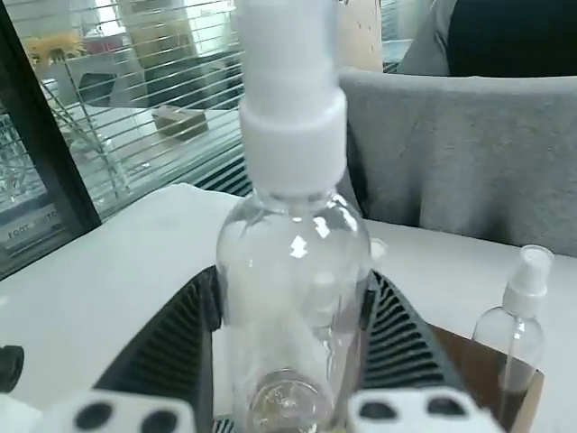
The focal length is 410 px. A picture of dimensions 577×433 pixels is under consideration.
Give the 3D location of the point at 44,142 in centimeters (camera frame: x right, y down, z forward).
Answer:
(-39.4, -11.6, 63.9)

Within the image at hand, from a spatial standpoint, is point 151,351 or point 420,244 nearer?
point 151,351

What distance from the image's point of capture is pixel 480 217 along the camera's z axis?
19.27 inches

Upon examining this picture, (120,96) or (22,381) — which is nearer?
(22,381)

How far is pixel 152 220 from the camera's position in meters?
0.599

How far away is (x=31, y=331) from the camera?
1.456ft

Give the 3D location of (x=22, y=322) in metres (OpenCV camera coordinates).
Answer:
(-0.307, 0.119, 0.457)

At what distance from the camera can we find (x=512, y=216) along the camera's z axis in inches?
18.57

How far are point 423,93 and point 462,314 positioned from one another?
24.0 cm

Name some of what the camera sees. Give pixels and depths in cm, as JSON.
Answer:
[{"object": "grey upholstered seat", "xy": [469, 153], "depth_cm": 45.8}]

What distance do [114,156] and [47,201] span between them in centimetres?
15.4

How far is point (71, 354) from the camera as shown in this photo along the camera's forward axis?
1.344 feet

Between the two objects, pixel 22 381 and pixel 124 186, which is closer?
pixel 22 381

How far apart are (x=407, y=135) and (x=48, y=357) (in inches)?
18.01

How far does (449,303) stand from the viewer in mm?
396

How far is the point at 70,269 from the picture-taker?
0.527 meters

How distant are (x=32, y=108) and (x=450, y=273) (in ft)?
2.083

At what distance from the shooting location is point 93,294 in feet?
1.578
